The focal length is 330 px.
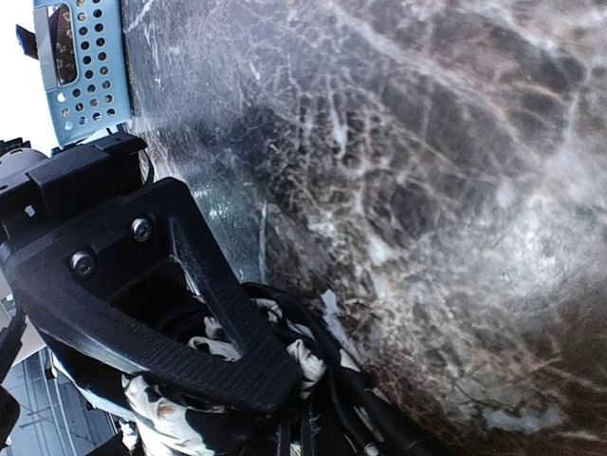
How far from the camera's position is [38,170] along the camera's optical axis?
0.079m

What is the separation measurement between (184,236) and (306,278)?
0.042 m

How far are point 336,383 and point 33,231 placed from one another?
9.9cm

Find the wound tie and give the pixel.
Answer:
(161,418)

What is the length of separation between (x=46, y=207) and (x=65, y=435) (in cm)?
490.7

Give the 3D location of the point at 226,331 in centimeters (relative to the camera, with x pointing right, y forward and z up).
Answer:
(-1.8, 8.0, -2.7)

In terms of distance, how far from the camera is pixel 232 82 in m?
0.081

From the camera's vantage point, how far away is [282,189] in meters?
0.077

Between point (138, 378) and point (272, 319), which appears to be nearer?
point (138, 378)

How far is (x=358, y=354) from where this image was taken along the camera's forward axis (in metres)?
0.072

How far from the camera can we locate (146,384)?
6.4 centimetres

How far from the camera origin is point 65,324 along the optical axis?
0.064 m

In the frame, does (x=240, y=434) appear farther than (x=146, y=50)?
No

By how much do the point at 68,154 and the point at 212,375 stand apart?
8.4 cm

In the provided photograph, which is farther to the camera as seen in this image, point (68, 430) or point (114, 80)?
point (68, 430)

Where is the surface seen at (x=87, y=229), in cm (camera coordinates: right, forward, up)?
(-6.0, 8.2, 0.0)

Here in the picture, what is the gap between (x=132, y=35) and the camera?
0.206 m

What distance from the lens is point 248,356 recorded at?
0.243ft
